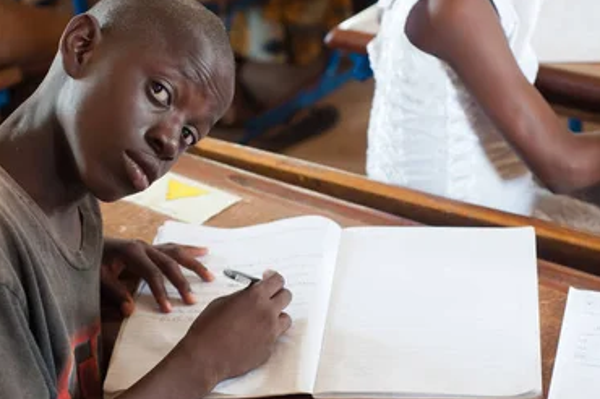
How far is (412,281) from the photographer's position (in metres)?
1.34

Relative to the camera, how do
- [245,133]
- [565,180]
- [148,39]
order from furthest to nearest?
[245,133]
[565,180]
[148,39]

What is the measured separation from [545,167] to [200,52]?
74cm

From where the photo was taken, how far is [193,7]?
1136 millimetres

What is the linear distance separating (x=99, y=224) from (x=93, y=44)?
23 centimetres

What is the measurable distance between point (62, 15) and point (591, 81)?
1620mm

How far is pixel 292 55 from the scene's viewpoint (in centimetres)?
379

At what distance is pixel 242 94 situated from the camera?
3708 millimetres

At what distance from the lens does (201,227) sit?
1.49m

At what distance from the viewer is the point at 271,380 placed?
3.91 ft

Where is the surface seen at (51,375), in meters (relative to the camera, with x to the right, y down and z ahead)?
(-0.24, 0.17, 1.10)

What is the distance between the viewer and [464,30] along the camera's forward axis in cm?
163

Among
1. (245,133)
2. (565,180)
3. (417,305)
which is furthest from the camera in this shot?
(245,133)

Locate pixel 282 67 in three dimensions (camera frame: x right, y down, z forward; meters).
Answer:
(-0.06, -0.46, 4.08)

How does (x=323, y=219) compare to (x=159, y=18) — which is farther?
(x=323, y=219)

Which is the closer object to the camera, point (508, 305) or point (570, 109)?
point (508, 305)

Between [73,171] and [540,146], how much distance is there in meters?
0.77

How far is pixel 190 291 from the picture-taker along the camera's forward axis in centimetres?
136

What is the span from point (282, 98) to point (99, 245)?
259cm

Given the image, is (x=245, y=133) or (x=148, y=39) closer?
(x=148, y=39)

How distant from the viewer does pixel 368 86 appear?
3981 millimetres

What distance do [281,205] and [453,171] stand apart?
0.35 m

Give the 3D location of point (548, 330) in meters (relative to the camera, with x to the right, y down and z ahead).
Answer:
(0.27, 0.14, 1.25)
